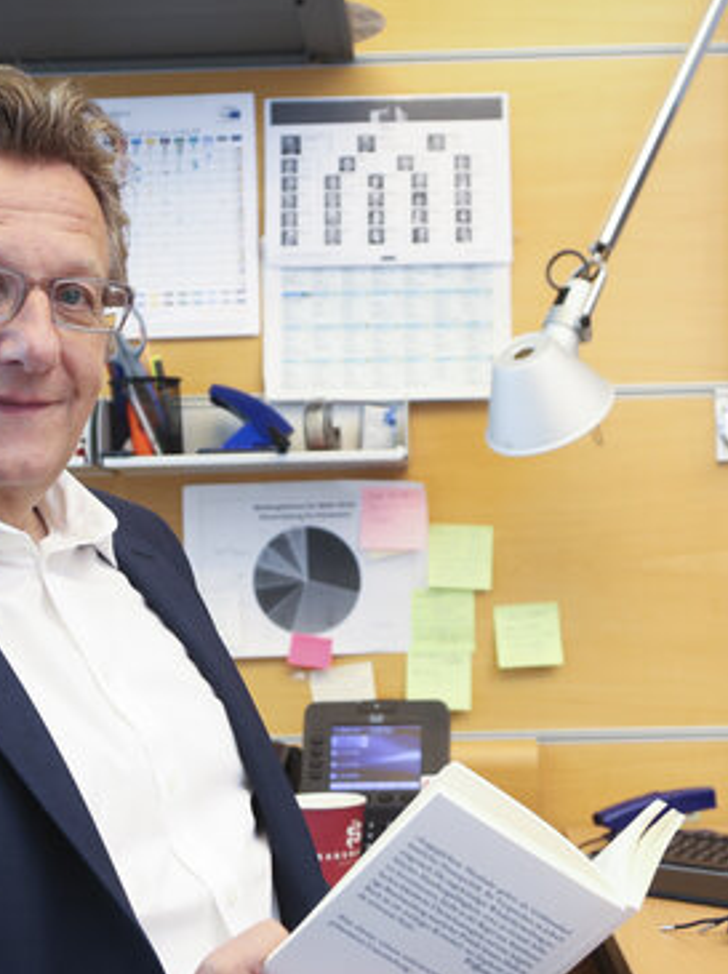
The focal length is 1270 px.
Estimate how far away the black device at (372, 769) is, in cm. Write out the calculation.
Opposite edges: (301, 759), (450, 759)
Physical size ≈ 20.7 cm
Apparent size = 450 - 301 = 149 px
Distance = focal length * physical size / apparent size = 1270 * 20.7 / 149 = 176.4 cm
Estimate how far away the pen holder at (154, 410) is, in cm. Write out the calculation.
Opposite edges: (155, 374), (154, 456)
Physical size ≈ 11.5 cm
Apparent size = sqrt((155 - 154)^2 + (456 - 374)^2) = 82 px
Distance = focal length * physical size / apparent size = 1270 * 11.5 / 82 = 178.1 cm
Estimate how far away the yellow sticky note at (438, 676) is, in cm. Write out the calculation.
Opposite edges: (405, 680), (472, 680)
Physical size ≈ 9.9 cm
Apparent size = 472 - 405 = 67 px
Distance = focal length * physical size / apparent size = 1270 * 9.9 / 67 = 187.7 cm
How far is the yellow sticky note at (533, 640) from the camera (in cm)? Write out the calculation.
Opposite edges: (493, 636), (563, 636)
Physical size ≈ 10.3 cm
Apparent size = 563 - 493 = 70 px
Distance = focal length * physical size / apparent size = 1270 * 10.3 / 70 = 186.9 cm
